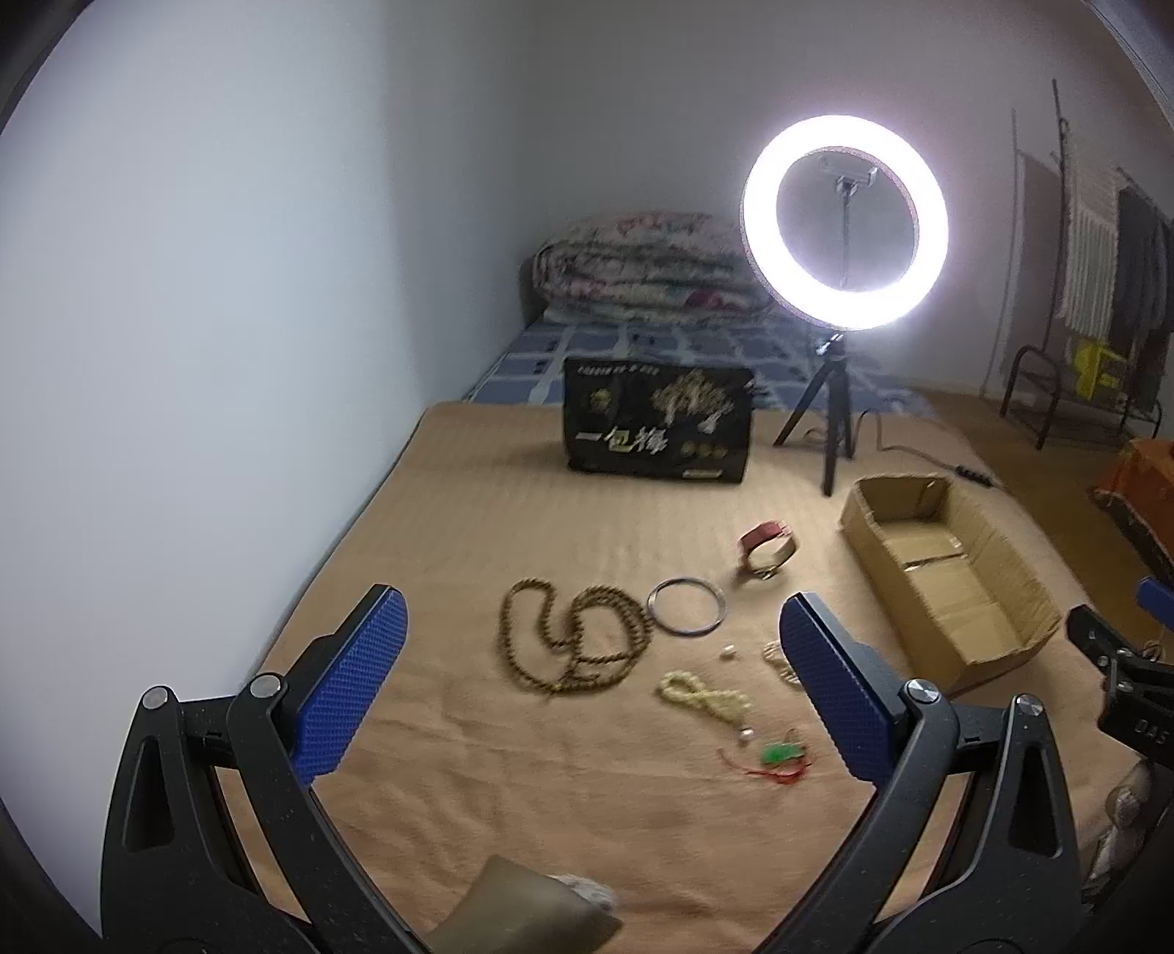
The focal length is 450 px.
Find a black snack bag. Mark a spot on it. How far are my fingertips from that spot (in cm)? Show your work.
Where the fingertips would meet: pixel (587, 581), depth: about 13.1 cm
Black snack bag: pixel (637, 419), depth: about 55.9 cm
Forward = object depth - fingertip depth = 55.9 - 13.1 = 42.8 cm
Right of the fingertips: about 6.2 cm
Down from the fingertips: about -8.9 cm
Total distance = sqrt(forward^2 + right^2 + down^2) = sqrt(42.8^2 + 6.2^2 + (-8.9)^2) = 44.2 cm
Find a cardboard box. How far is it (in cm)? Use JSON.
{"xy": [963, 601], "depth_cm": 34.1}
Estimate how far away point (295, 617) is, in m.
0.37
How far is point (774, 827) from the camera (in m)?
0.21
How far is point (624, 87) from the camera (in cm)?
117.1
